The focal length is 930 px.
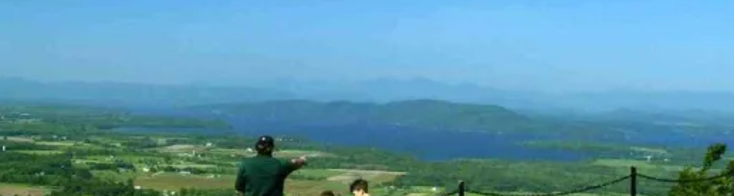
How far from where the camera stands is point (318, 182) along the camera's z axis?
7897 cm

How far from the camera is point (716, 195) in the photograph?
104ft

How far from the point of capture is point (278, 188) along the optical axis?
958cm

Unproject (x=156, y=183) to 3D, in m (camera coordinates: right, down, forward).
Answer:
(-17.93, 7.34, 77.91)

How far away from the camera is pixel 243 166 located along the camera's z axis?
9493mm

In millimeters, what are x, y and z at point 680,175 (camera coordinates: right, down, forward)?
(9940, 2516, 31730)

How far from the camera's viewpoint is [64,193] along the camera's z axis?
67736 mm

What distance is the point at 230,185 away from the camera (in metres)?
78.8

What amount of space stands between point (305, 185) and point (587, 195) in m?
22.6

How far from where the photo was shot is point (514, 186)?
79.8 m

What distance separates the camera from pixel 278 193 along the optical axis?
9.62 m

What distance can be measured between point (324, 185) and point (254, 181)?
6673 cm

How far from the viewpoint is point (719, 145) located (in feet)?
105

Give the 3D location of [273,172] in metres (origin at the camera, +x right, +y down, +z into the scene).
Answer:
(-0.96, 0.76, 9.50)

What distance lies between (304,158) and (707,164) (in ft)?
87.3
